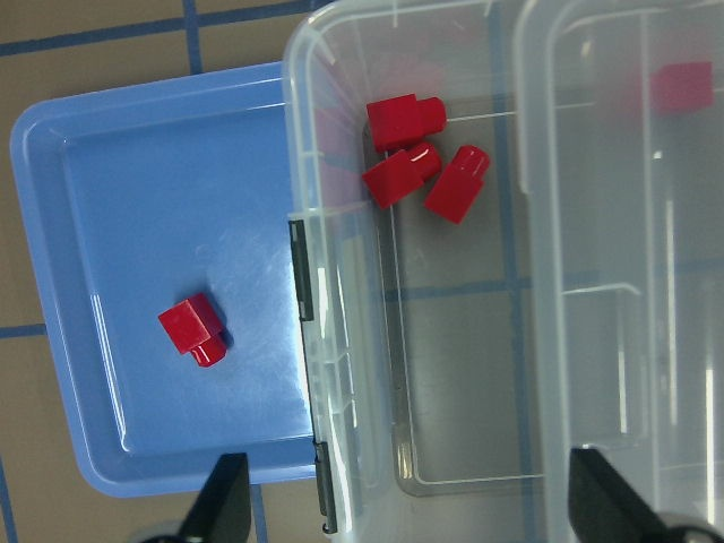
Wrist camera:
How much is the width of the red block seen at [192, 325]?
1: 4.0 cm
2: 1.0 cm
3: 2.5 cm
4: 1.6 cm
1
Give an estimate of the overall length of the red block seen at [192, 325].
1: 5.7 cm
2: 2.7 cm
3: 11.8 cm
4: 24.5 cm
1
